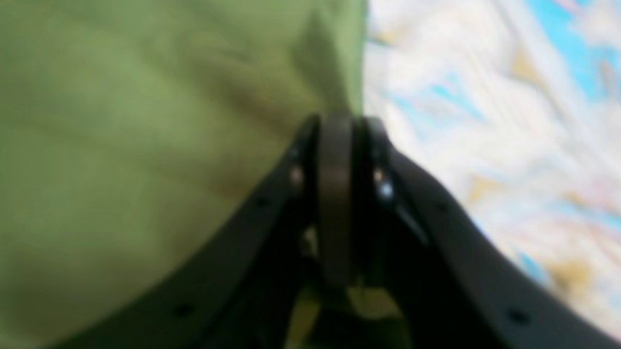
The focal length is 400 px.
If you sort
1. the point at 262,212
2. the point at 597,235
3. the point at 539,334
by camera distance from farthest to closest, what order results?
the point at 597,235 → the point at 262,212 → the point at 539,334

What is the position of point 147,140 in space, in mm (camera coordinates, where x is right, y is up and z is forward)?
(-55, 12, 143)

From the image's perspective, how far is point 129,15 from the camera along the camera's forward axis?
14.8cm

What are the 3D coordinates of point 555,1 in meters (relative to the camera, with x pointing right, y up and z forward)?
(0.093, 0.066, 0.142)

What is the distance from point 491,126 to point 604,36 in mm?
56

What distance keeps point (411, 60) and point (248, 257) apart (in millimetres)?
106

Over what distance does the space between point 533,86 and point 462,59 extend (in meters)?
0.027

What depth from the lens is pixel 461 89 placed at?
14.1 cm

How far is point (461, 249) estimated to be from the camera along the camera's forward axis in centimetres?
6.9

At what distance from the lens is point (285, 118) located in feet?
0.444

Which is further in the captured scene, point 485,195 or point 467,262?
point 485,195

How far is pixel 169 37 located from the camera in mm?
145

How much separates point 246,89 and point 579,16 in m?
0.126

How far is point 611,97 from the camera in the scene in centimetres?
13.3

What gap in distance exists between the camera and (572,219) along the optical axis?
128 mm

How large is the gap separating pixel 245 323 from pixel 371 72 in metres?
0.106

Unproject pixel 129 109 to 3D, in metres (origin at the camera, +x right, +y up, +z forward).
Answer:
(-0.062, 0.023, 0.144)

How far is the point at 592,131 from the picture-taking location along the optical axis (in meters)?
0.132

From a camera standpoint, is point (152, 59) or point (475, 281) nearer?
point (475, 281)

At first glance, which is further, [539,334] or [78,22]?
[78,22]

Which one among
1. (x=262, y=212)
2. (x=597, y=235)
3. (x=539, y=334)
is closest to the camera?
(x=539, y=334)

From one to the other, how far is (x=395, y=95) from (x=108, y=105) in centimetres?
10.1

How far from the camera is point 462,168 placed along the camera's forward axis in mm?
136
